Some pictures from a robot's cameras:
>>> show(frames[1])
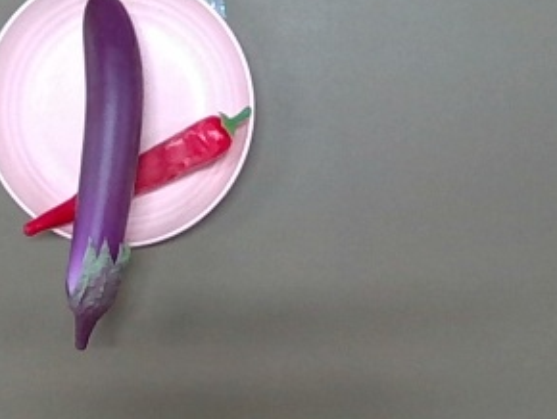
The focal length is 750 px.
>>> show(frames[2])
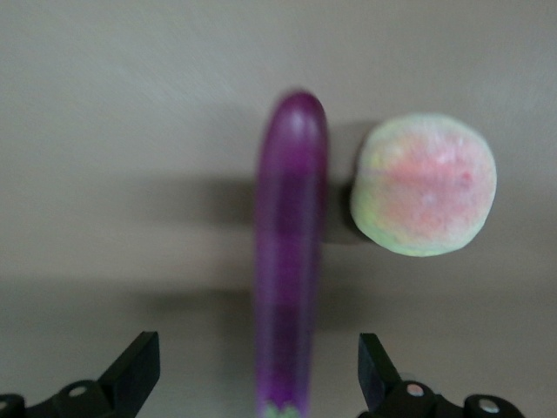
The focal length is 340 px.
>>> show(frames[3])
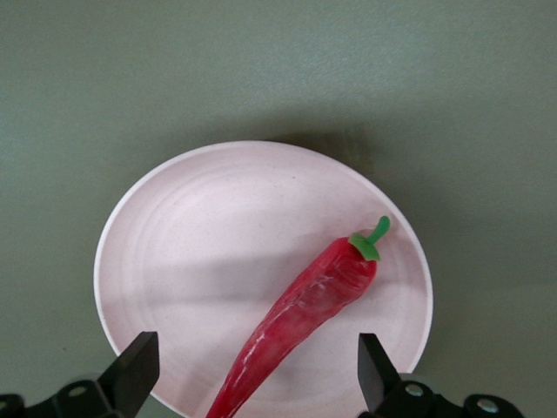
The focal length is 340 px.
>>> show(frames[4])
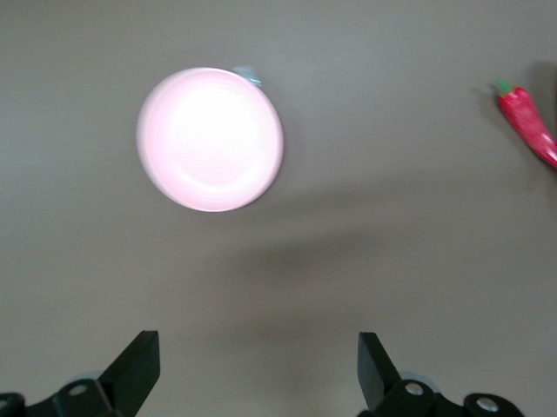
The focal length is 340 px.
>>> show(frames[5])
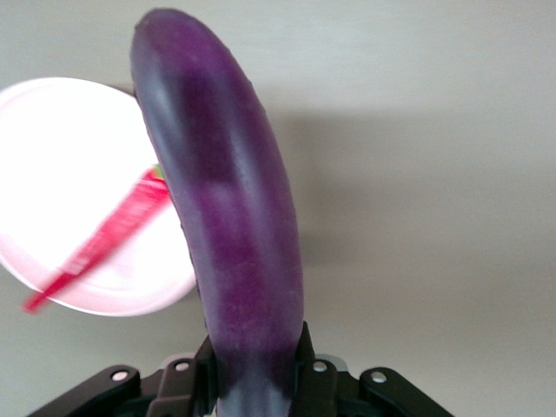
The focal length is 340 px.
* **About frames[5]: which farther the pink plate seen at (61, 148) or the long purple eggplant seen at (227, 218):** The pink plate.
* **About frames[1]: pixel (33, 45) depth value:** 52.4 centimeters.
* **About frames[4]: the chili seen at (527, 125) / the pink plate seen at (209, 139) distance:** 43.7 centimeters.
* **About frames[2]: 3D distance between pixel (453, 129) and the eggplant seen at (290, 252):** 10.7 centimeters.
